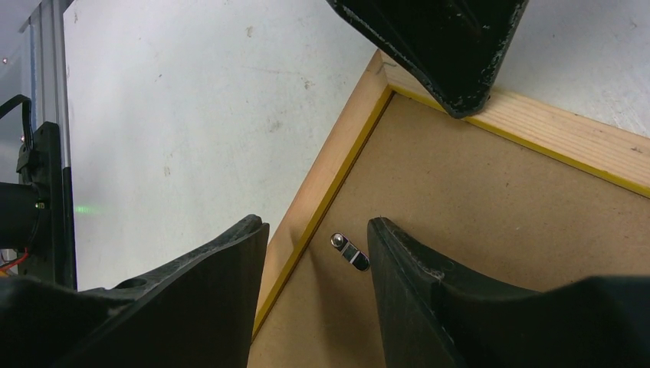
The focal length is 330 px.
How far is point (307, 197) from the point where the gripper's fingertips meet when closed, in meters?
0.023

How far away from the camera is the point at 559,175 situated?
0.122 m

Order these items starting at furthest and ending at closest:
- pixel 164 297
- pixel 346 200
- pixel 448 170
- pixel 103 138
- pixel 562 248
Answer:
pixel 103 138 > pixel 346 200 > pixel 448 170 > pixel 562 248 > pixel 164 297

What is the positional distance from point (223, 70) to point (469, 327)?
23.4 cm

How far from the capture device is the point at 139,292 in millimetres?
66

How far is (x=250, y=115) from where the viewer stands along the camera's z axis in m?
0.219

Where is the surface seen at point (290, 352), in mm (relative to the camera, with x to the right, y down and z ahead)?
(-16, 85, 166)

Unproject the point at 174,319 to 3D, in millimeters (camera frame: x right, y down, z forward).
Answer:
(-27, 25, 60)

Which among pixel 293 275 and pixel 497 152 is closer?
pixel 497 152

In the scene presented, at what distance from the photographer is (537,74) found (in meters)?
0.140

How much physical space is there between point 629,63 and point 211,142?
0.735 ft

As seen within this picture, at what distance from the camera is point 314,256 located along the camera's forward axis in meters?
0.168

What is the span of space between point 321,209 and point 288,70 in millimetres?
96

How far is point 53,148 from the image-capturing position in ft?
1.122

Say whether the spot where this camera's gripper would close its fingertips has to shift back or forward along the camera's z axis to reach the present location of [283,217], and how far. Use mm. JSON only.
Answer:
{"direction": "forward", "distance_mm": 44}

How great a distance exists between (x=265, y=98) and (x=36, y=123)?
1.127 ft

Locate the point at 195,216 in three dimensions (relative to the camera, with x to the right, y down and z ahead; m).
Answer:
(-0.088, 0.023, 0.230)

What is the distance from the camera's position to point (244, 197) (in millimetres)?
210

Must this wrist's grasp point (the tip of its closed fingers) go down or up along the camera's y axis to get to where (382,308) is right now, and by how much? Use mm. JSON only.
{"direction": "down", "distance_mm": 28}

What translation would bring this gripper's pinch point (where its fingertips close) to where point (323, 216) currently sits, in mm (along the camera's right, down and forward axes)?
(3, -2, 19)

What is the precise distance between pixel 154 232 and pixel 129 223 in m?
0.035

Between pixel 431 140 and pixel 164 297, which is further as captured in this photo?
pixel 431 140

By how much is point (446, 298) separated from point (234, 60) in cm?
22.1

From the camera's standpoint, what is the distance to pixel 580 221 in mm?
116

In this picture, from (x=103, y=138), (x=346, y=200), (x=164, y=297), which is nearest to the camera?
(x=164, y=297)

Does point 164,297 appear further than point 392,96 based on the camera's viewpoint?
No

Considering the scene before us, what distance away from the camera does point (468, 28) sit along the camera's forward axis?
0.337 feet
